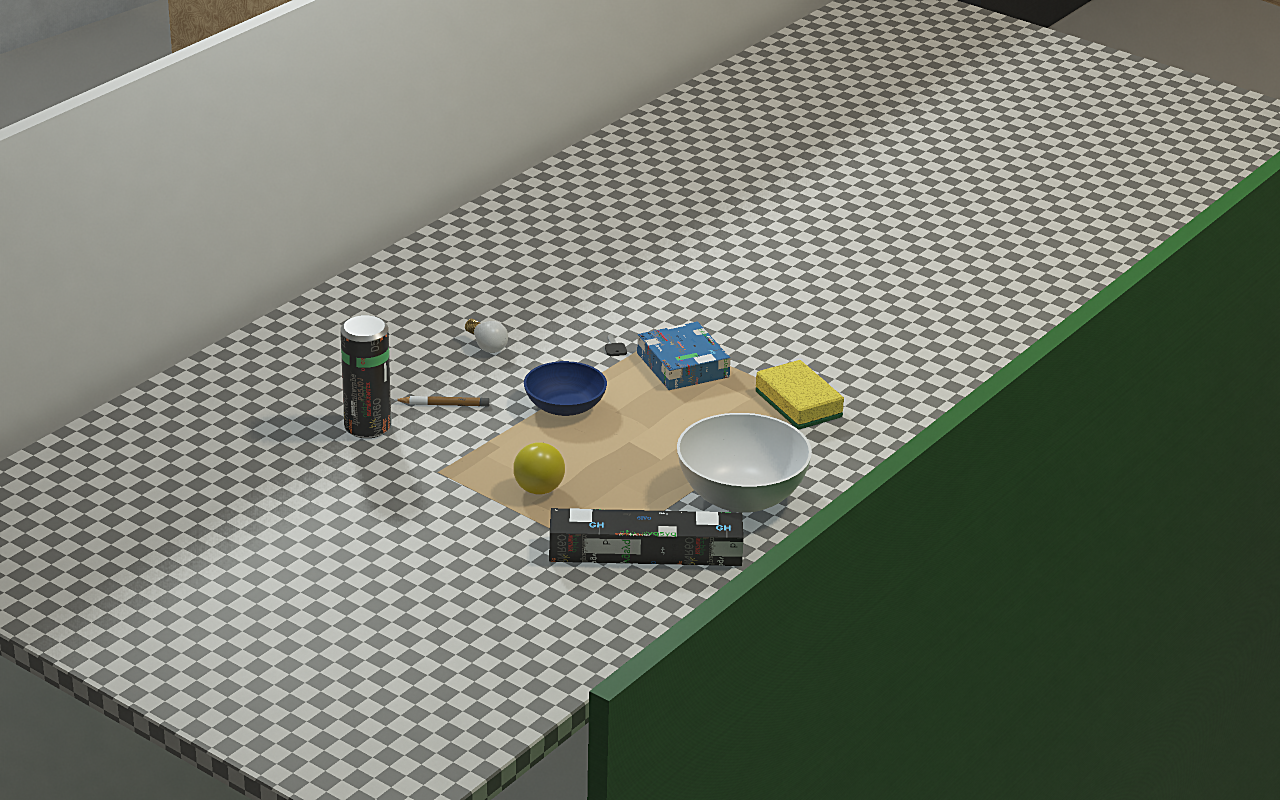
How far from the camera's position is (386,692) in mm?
2612

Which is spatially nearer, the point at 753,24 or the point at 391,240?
the point at 391,240

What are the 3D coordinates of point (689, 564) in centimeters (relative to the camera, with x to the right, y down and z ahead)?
(5.2, 17.3, 280.5)

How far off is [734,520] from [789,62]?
4.048 ft

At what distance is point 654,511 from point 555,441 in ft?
0.725

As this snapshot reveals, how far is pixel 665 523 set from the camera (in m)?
2.805

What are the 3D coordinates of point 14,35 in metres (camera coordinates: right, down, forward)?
(-1.410, -0.821, 6.004)

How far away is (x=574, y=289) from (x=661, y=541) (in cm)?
59.0

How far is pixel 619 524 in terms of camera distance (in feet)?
9.190

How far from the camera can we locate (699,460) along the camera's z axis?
2.933 meters

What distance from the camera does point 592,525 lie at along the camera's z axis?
9.181 feet

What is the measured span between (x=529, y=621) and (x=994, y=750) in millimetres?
527

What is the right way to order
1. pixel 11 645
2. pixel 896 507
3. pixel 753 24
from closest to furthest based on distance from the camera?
pixel 896 507 < pixel 11 645 < pixel 753 24

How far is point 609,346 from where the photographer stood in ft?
10.414

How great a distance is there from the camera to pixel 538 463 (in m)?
2.874

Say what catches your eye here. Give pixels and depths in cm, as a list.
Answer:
- bowl (565, 387): 308.7 cm
- box (683, 355): 311.2 cm

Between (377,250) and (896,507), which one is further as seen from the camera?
(377,250)

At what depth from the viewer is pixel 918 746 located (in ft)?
8.744
